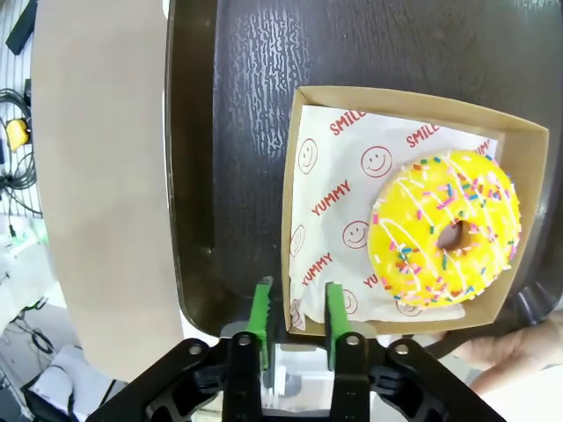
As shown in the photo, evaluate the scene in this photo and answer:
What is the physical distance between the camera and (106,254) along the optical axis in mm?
437

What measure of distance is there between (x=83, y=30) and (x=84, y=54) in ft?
0.13

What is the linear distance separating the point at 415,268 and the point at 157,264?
383 mm

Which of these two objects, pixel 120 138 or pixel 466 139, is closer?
pixel 466 139

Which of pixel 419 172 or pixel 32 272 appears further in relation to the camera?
pixel 32 272

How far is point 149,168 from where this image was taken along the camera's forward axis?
0.39 m

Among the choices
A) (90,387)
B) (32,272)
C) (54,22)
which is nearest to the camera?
(54,22)

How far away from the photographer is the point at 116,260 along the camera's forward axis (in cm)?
43.9

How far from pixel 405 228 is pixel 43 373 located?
2.15 metres

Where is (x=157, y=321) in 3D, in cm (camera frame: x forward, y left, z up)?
(47.5, 20.1, -16.9)

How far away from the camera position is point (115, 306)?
47.0 centimetres

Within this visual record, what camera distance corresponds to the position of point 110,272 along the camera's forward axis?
448mm

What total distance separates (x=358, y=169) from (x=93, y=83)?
0.38 metres

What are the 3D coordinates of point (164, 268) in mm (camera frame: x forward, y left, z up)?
(440, 170, -74)

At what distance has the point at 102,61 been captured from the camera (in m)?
0.34

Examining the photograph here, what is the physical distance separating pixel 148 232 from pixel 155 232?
0.44 inches

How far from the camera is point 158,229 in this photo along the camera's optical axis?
41.9 centimetres

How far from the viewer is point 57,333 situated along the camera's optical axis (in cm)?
168.1

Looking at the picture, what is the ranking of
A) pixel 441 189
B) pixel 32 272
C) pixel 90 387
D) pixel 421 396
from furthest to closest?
pixel 90 387
pixel 32 272
pixel 441 189
pixel 421 396

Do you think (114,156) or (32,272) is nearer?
(114,156)

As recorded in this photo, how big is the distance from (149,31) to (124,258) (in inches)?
12.73

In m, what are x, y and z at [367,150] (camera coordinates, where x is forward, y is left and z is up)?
(0.158, -0.044, 0.035)

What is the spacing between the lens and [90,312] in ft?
1.57
